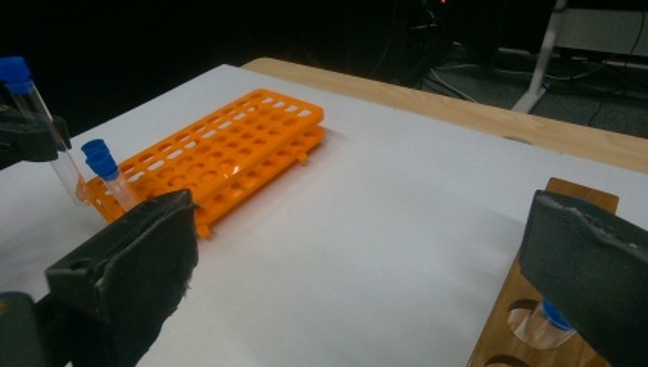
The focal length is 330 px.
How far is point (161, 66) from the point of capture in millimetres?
1126

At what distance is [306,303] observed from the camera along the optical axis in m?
0.259

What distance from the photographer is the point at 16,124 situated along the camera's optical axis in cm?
22.2

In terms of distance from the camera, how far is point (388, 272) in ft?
0.881

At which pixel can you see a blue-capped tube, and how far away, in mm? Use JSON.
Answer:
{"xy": [547, 321], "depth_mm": 127}

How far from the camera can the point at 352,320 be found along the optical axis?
0.243m

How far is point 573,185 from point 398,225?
13.9 cm

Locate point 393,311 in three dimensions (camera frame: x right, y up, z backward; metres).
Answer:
(0.052, -0.094, -0.244)

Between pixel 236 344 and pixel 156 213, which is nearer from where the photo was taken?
pixel 156 213

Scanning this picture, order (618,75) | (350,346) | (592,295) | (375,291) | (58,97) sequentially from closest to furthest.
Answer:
(592,295), (350,346), (375,291), (58,97), (618,75)

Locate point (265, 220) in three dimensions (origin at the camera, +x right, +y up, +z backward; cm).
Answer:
(-5.8, -3.8, -33.1)

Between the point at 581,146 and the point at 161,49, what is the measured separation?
118.8 cm

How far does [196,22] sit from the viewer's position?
1.209 metres

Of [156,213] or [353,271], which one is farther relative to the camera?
[353,271]

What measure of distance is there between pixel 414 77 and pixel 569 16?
26.87 inches

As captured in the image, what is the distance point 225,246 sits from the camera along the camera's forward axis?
1.025 ft

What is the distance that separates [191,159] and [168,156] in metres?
0.054

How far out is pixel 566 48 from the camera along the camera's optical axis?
5.617ft
